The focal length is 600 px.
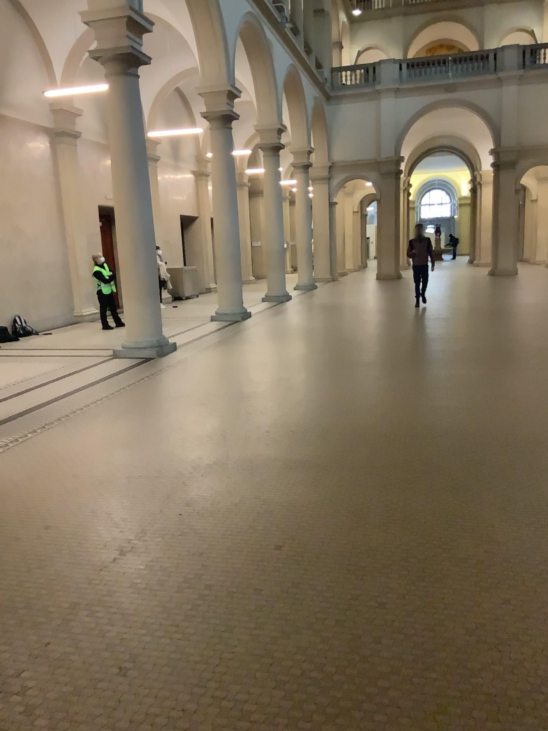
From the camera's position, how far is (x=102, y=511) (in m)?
3.62

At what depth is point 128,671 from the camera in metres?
2.23

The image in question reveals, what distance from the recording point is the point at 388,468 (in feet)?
13.4

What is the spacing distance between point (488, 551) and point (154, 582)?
5.30 feet

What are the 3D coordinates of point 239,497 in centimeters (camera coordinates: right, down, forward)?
(-20, 86, 375)

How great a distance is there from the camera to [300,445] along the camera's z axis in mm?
4602

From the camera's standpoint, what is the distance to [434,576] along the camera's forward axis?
109 inches

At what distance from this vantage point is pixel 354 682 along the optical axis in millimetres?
2129

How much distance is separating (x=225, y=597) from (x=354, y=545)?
749 mm

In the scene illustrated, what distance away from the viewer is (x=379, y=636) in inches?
93.0

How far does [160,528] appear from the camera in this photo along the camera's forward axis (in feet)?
11.1

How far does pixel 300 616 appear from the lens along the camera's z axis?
2.51 metres

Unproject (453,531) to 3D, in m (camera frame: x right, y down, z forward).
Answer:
(0.95, 0.91, 3.17)

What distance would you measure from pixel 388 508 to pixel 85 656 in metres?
1.83

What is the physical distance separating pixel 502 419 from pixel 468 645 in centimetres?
289

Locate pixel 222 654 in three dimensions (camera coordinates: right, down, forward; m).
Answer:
(-0.19, 1.13, 2.30)
